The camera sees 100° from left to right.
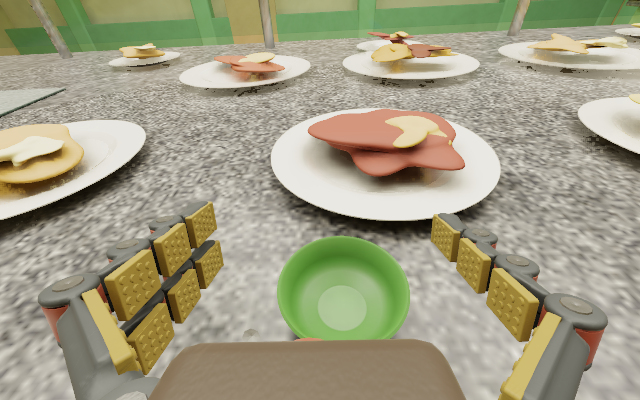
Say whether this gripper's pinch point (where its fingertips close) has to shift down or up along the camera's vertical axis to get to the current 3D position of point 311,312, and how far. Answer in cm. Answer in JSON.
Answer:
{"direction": "down", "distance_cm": 8.3}

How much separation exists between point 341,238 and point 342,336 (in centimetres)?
8.7

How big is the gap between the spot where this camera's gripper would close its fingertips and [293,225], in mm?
183

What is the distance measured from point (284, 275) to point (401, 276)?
0.10 metres

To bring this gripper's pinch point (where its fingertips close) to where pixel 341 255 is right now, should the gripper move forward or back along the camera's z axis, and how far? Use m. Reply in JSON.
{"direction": "forward", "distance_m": 0.105}

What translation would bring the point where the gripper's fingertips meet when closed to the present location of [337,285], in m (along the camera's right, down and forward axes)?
(0.015, 0.066, 0.099)

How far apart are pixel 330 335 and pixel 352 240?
0.09 m

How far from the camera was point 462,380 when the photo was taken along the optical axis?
0.21 meters

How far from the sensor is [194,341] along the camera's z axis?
0.24 m

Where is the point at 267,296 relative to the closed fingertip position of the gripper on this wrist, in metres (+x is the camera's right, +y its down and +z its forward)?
(-0.055, 0.078, 0.101)

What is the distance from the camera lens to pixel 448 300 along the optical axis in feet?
0.84

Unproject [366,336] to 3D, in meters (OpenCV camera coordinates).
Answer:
(0.038, 0.113, 0.222)

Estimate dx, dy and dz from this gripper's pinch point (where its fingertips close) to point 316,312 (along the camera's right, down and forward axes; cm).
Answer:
(-0.6, 8.4, 7.7)

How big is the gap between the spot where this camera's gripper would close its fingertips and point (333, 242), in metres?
0.10

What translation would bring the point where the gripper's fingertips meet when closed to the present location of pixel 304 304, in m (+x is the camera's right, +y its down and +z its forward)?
(-0.017, 0.077, 0.079)

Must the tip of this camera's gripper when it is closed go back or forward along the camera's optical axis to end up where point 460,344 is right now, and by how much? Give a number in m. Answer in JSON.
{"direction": "forward", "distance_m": 0.058}

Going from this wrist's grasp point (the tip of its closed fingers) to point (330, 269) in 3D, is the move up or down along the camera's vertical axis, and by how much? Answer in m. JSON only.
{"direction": "down", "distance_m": 0.052}

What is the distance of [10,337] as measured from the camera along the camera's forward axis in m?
0.25

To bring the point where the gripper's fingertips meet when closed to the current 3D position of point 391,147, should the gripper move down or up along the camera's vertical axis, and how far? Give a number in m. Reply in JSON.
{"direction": "up", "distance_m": 0.092}

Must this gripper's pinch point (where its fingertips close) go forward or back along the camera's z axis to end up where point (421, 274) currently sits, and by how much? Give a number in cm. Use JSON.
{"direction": "forward", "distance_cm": 11.3}
